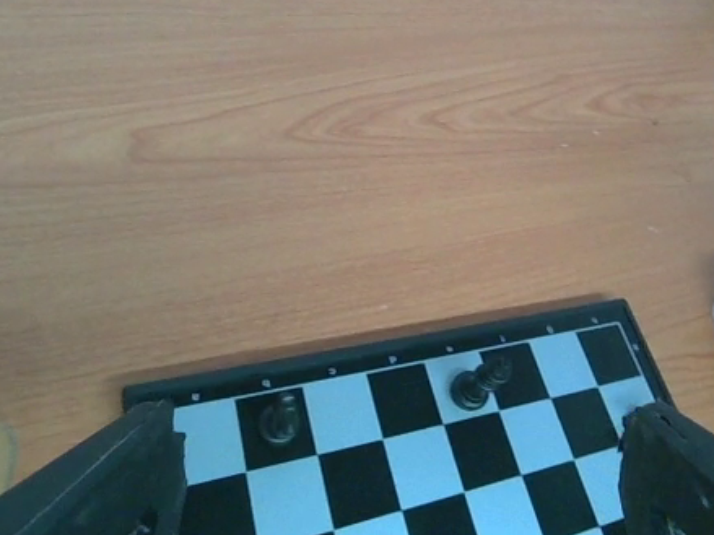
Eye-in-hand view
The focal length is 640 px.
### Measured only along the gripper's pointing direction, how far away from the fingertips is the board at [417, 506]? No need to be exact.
0.13 m

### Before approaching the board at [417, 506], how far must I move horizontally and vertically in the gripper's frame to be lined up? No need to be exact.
right by 0.01 m / down by 0.17 m

